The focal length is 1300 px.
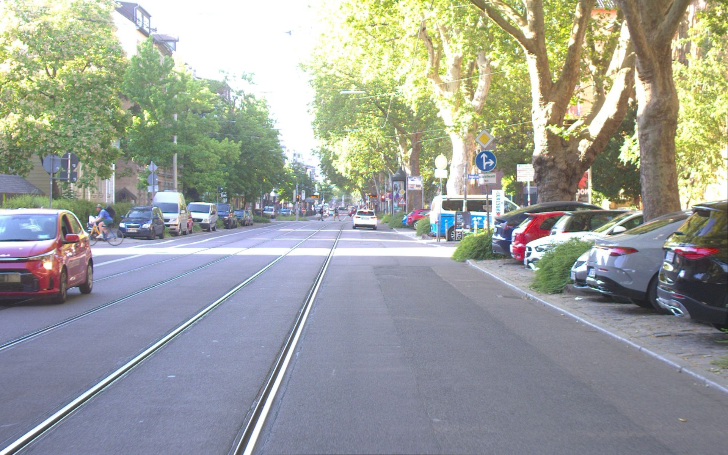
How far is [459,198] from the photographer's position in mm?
57361

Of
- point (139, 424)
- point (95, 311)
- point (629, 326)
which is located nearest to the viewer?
point (139, 424)

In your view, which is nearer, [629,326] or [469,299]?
[629,326]

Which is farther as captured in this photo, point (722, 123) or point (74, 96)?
point (74, 96)

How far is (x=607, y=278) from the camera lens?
18750 mm

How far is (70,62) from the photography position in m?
68.3

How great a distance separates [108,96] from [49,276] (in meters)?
51.3

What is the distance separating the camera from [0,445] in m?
8.33

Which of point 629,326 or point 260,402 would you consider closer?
point 260,402

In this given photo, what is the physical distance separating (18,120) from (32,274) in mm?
48729

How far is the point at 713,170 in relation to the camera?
5589 cm

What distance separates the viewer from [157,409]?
9871 millimetres

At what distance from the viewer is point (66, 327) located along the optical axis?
16544 mm

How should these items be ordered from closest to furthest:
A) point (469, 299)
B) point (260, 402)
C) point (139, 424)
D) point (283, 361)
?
1. point (139, 424)
2. point (260, 402)
3. point (283, 361)
4. point (469, 299)

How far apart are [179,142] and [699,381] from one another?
57.2 meters

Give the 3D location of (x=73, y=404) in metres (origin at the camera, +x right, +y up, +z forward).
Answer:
(-2.24, -1.40, 10.12)

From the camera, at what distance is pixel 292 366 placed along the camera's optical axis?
42.2ft

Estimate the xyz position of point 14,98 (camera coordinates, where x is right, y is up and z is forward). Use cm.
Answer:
(-1818, 649, 6812)

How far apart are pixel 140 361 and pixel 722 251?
242 inches

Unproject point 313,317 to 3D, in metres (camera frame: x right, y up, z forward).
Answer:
(-0.69, -1.33, 18.48)

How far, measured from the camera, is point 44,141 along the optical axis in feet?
219

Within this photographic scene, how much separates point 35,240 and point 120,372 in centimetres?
905

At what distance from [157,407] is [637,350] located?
6802 millimetres
